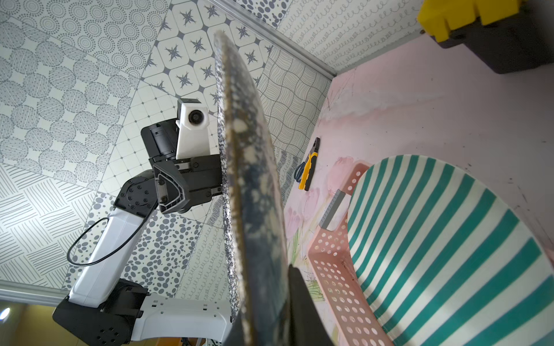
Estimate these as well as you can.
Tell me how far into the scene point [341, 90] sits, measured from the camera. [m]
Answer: approx. 0.653 m
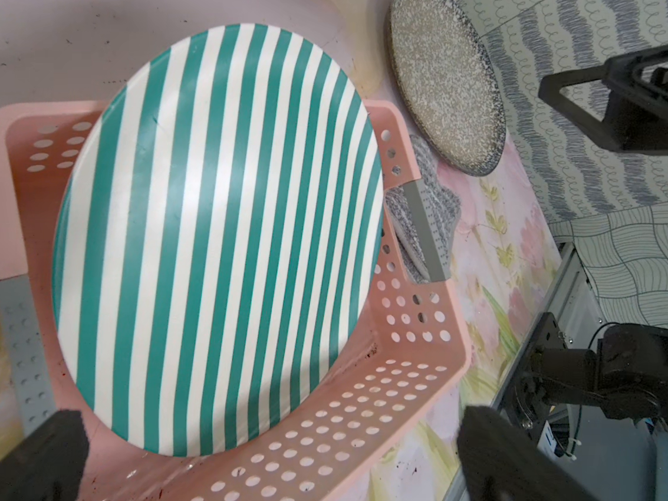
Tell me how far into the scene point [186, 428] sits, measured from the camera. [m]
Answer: approx. 0.234 m
